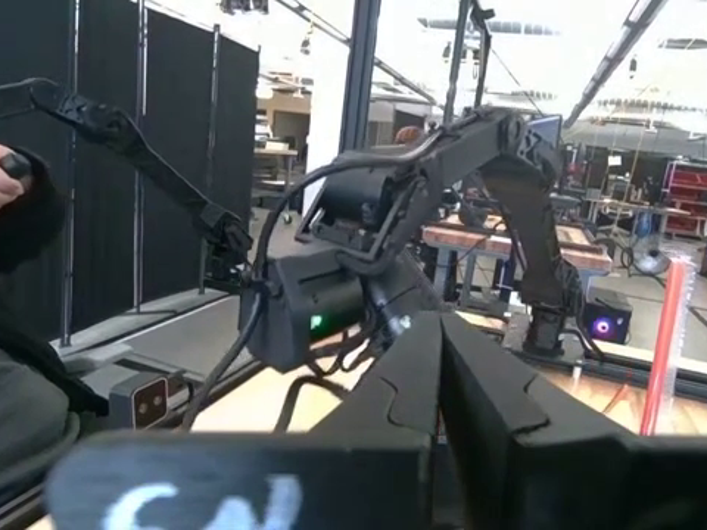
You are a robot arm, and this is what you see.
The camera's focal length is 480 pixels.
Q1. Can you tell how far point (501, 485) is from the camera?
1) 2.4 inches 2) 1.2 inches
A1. 1) 2.4 inches

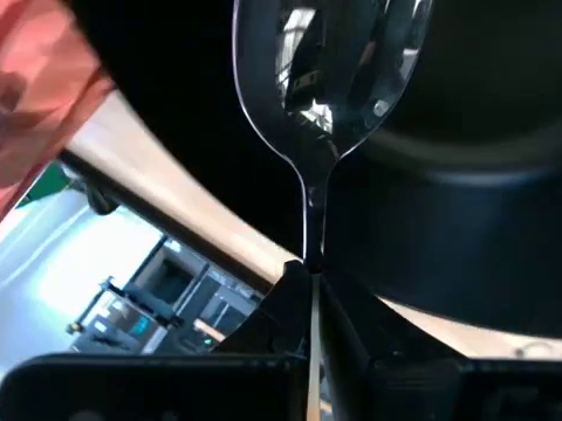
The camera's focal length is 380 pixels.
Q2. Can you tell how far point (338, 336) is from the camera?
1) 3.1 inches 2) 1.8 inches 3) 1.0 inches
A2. 1) 3.1 inches

